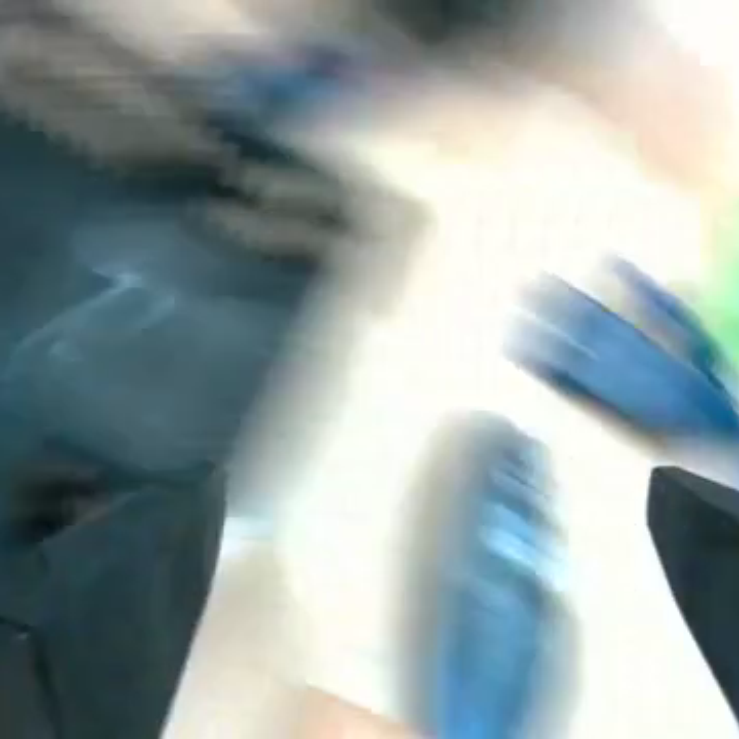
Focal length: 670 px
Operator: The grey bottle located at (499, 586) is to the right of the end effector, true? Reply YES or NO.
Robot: YES.
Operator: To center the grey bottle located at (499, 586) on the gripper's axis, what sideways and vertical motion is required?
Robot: To center the grey bottle located at (499, 586) on the tool axis, the gripper moves 1.3 inches to the right and 3.9 inches down.
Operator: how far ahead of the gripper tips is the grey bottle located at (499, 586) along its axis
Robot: Projected onto the approach axis, the distance from the fingertips to the grey bottle located at (499, 586) comes to 4.1 inches.
